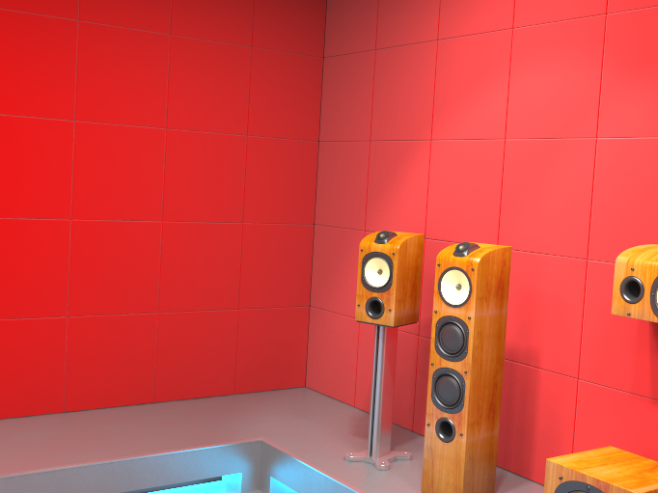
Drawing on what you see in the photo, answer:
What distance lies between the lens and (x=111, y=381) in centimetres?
452

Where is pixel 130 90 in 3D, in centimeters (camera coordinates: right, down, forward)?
(-104, -82, 443)

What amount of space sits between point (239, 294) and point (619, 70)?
2445mm

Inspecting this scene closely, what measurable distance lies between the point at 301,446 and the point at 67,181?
5.77 ft

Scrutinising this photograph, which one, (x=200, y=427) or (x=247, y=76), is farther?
(x=247, y=76)

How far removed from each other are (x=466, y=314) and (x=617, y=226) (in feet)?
2.32

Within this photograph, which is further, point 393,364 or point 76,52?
point 76,52

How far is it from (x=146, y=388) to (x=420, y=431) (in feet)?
4.89

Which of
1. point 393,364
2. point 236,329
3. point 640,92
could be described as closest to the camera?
point 640,92

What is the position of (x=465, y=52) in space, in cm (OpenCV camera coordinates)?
(66, -94, 414)

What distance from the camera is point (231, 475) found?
4189 mm

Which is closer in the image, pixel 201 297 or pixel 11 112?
pixel 11 112

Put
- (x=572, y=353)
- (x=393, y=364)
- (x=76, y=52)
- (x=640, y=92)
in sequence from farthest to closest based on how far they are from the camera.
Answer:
(x=76, y=52)
(x=393, y=364)
(x=572, y=353)
(x=640, y=92)

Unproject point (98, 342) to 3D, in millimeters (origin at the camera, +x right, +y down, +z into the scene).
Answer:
(-1208, 501, 4460)

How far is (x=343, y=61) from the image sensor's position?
194 inches

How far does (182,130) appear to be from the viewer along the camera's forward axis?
15.2 feet

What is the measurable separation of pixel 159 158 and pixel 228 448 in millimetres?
1576

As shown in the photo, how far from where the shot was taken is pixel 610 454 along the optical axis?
304 centimetres

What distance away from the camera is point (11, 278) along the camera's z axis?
417 cm

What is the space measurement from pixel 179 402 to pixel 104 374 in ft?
1.52

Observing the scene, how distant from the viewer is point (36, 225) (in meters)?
4.21

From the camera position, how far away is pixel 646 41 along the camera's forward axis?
10.9 ft

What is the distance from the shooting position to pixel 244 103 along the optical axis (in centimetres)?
483
